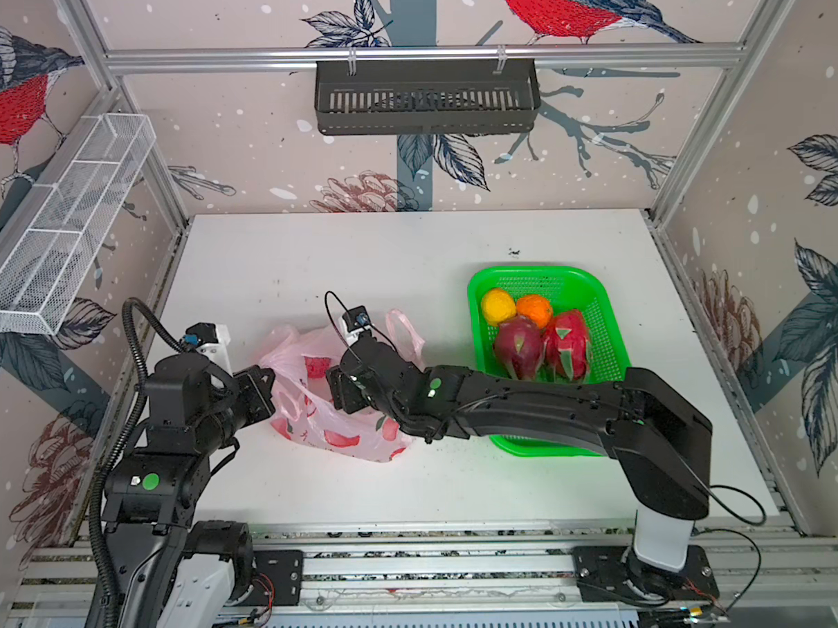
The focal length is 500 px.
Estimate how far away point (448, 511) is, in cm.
81.5
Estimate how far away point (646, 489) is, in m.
0.48
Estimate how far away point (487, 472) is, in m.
0.85
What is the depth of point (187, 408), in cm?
53.1
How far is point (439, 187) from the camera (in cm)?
124.2
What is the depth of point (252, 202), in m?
1.27
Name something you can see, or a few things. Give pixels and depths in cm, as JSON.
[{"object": "yellow orange fruit", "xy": [498, 307], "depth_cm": 99.0}]
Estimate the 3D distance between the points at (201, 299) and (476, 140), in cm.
70.8
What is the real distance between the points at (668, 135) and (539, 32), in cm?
40.8
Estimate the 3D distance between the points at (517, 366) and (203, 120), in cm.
83.2
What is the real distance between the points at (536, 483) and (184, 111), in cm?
100.7
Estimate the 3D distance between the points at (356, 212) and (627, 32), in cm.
70.7
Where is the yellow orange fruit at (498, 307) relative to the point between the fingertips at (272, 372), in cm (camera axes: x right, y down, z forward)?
38.7, -7.3, 24.3
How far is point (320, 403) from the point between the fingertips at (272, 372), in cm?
8.6
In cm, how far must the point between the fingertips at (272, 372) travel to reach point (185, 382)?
22.4
